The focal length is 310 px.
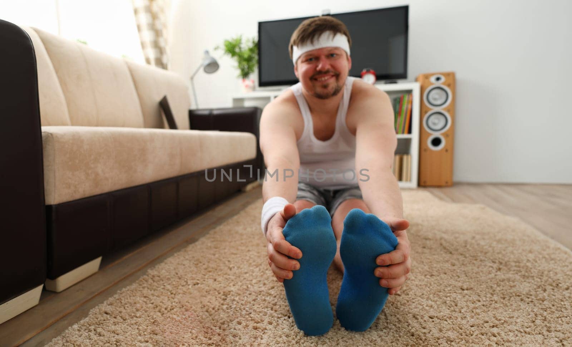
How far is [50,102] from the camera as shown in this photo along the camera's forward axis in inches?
52.2

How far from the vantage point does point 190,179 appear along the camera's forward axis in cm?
150

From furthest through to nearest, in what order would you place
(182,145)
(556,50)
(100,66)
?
(556,50), (100,66), (182,145)

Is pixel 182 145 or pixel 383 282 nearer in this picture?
pixel 383 282

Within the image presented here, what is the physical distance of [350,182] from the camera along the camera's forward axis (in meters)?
1.23

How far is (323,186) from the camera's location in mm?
1250

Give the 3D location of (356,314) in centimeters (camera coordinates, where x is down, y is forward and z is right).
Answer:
(29, 64, 15)

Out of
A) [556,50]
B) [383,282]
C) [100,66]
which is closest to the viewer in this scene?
[383,282]

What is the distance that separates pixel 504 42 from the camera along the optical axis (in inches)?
108

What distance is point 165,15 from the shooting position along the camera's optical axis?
3.16 meters

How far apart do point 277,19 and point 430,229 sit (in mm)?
2526

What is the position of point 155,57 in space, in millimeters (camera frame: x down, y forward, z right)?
(-1077, 2889, -1211)

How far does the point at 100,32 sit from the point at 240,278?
2481 mm

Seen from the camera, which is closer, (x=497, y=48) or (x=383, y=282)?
(x=383, y=282)

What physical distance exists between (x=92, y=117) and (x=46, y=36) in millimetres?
408

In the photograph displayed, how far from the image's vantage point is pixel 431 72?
2.89 metres

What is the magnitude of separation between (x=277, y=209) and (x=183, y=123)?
2029 millimetres

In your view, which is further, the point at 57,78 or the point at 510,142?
the point at 510,142

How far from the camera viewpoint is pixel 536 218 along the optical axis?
1.61 meters

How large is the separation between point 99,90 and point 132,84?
338 millimetres

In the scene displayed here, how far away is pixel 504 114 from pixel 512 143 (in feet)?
0.87

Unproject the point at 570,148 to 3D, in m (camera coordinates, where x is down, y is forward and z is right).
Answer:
(-0.22, 2.73, 2.49)

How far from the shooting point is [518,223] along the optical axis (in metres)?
1.50
